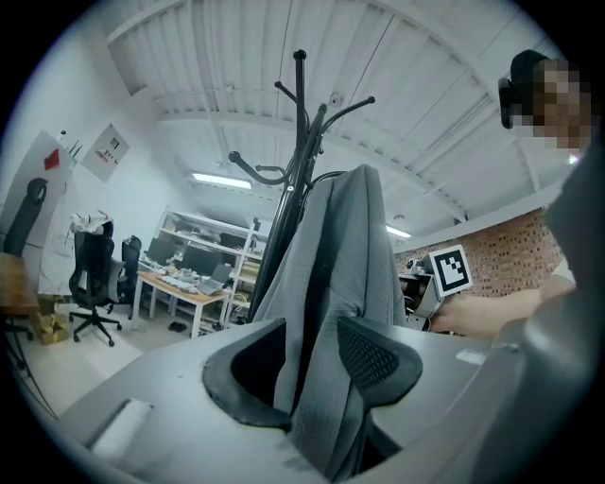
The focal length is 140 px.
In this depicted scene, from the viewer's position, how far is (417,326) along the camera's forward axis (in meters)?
0.16

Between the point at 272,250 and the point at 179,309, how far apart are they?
9.734ft

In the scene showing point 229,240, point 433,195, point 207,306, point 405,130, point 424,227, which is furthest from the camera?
point 229,240

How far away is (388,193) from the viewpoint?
7.073ft

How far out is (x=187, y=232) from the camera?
2.44 m

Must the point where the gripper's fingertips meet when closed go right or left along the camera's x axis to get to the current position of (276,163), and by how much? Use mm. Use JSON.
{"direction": "left", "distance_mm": 490}

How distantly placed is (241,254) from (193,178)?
2.27 m

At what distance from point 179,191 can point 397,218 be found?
14.384ft

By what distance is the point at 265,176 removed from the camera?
2454 millimetres

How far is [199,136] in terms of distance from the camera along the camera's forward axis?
163.0 centimetres

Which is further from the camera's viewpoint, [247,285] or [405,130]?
[247,285]

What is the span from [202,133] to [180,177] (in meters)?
1.35

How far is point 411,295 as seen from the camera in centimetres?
17.7

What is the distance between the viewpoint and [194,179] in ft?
8.55

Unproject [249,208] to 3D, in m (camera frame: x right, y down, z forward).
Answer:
(-1.387, -0.867, 3.271)

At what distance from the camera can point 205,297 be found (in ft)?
4.44

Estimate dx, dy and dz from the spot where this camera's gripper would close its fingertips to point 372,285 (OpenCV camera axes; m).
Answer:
(0.055, -0.014, 0.015)

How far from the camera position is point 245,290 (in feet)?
7.74

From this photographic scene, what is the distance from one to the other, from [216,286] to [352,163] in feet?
7.91

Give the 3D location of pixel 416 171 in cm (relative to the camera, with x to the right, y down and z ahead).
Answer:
(153.3, -101.3, 157.0)

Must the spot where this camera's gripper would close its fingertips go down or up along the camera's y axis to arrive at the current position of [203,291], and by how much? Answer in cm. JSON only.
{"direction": "down", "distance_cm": 51.8}

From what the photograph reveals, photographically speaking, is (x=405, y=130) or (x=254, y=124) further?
(x=254, y=124)

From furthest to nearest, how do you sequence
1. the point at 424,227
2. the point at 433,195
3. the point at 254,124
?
the point at 424,227, the point at 433,195, the point at 254,124

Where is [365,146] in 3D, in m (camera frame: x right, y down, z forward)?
(0.736, -1.213, 1.503)

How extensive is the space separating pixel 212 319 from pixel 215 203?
111.41 inches

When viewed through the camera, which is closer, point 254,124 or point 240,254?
point 254,124

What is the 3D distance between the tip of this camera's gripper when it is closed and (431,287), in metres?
0.16
